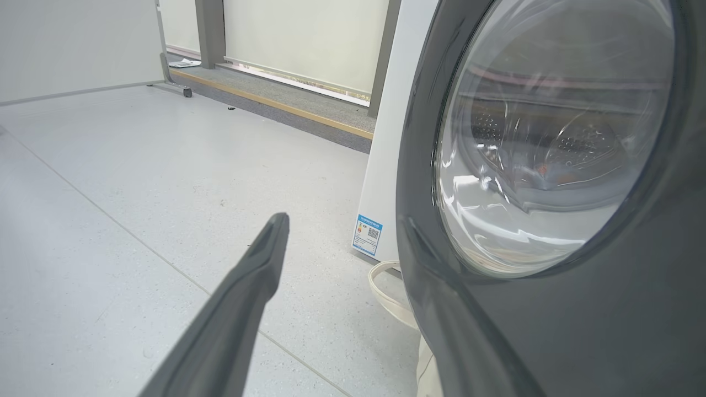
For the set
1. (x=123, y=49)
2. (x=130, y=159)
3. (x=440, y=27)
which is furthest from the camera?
(x=123, y=49)

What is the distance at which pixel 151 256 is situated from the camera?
0.667 metres

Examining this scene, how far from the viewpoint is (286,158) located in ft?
3.841

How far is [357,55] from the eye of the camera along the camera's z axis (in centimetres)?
155.4

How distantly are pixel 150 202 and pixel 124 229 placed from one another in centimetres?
12.7

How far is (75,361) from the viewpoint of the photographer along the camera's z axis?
45.3 centimetres

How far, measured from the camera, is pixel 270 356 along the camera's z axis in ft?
1.718

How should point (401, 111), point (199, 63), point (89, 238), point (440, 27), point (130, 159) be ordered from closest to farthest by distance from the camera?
point (440, 27) < point (401, 111) < point (89, 238) < point (130, 159) < point (199, 63)

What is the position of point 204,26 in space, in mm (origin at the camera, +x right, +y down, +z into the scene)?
(-938, -1059, 1682)

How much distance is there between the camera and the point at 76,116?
1.291 metres

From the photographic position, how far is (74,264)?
0.616 m

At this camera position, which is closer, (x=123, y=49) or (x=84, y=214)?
(x=84, y=214)

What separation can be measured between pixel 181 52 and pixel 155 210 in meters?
1.669

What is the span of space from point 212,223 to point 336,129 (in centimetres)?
75.8

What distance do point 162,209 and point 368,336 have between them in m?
0.706

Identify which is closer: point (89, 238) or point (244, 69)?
point (89, 238)

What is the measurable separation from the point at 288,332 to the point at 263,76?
68.16 inches

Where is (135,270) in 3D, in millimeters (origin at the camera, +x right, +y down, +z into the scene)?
(-514, 187, 627)

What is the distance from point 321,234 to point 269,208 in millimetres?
206

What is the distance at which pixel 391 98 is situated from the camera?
50.5 centimetres

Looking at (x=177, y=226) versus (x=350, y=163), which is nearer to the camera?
(x=177, y=226)

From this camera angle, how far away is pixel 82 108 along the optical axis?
137.7 centimetres

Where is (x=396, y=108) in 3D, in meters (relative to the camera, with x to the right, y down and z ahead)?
(0.084, -0.156, 0.510)
